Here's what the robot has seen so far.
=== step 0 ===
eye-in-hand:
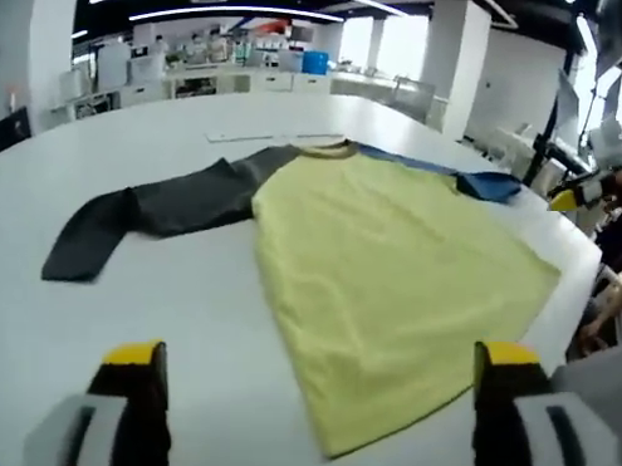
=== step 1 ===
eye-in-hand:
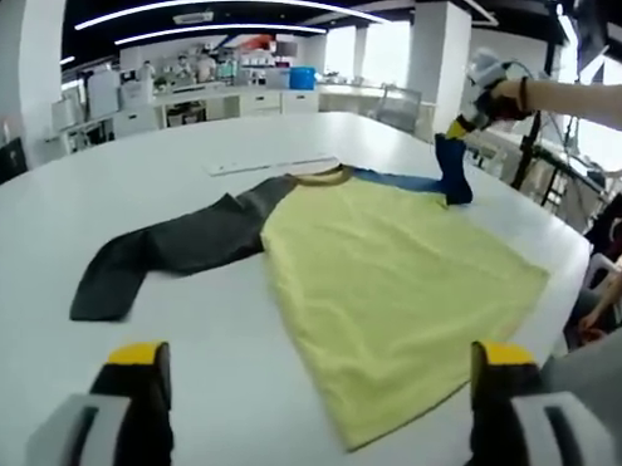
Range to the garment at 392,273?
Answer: 29.7 centimetres
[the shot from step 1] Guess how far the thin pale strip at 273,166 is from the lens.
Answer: 55.0 centimetres
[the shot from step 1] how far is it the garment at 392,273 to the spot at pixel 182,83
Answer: 596.2 centimetres
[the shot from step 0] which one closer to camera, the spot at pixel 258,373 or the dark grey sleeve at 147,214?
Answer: the spot at pixel 258,373
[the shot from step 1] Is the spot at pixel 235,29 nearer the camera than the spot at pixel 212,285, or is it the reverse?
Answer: the spot at pixel 212,285
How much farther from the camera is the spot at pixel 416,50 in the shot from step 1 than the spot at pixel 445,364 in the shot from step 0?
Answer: 352.1 centimetres
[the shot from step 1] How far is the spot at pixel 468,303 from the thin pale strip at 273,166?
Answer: 45.0 centimetres
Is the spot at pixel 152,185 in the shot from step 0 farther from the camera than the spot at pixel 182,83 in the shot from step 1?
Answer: no
